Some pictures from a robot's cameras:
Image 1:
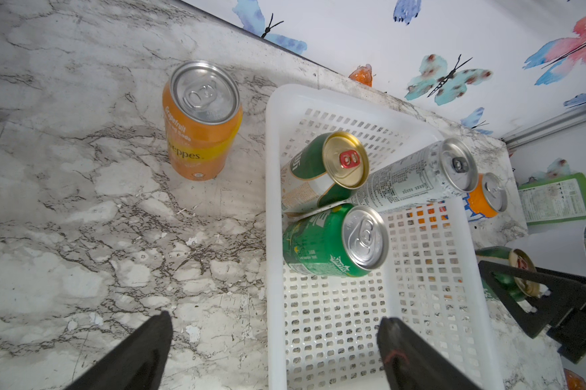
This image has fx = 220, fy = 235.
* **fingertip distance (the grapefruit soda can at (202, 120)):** 0.143 meters
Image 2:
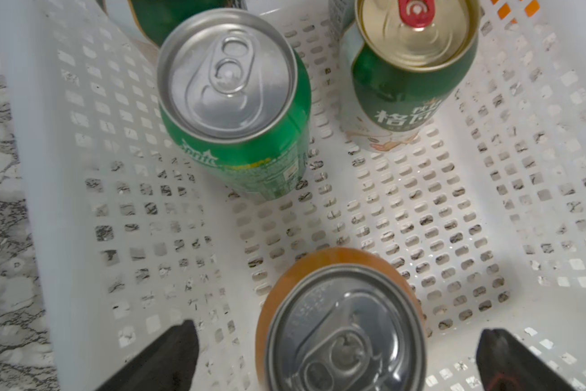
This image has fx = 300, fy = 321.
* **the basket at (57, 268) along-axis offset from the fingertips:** 0.023 meters
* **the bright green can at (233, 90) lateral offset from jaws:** left 0.039 meters
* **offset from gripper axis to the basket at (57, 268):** left 0.104 meters and up 0.006 meters
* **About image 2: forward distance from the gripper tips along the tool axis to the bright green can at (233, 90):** 0.054 meters
